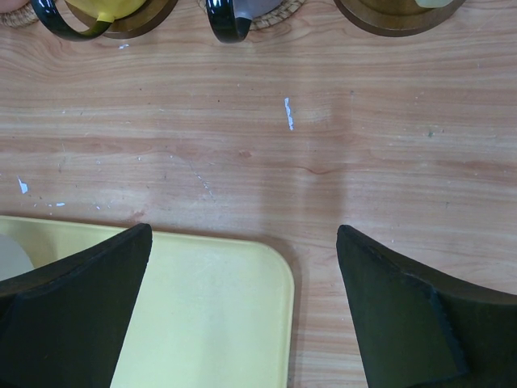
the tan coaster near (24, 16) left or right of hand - left
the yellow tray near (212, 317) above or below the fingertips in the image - below
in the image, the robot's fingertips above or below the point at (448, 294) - above
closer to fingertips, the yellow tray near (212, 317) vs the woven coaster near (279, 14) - the yellow tray
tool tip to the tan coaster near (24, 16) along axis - 22 cm
